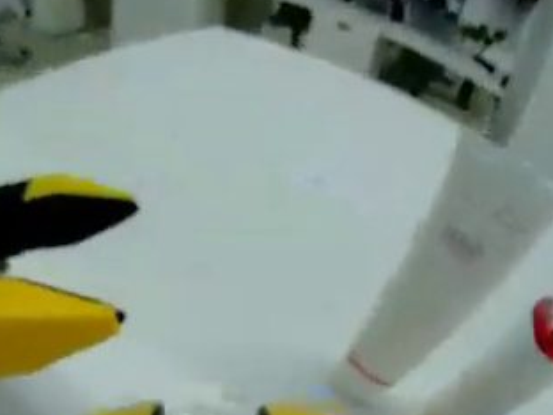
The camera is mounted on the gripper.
Comparing how far the tabletop located at (240, 155) and the tall white tube located at (435, 288) are from the camera, the nearer is the tall white tube.
The Euclidean distance from the surface at (210, 114) to the tabletop located at (240, 155) measures 11 centimeters.
The range from the camera to the surface at (183, 128) is 47 centimeters.
The surface at (45, 165) has a depth from the camera of 35 centimeters.
The distance from the camera to the surface at (261, 153) comes out to 46 centimeters.
Measured from the camera, the surface at (224, 197) is 38 centimeters away.
Looking through the camera, the surface at (481, 407) is about 19 centimeters away.
For the surface at (438, 29) versus the surface at (210, 114), closer to the camera is the surface at (210, 114).
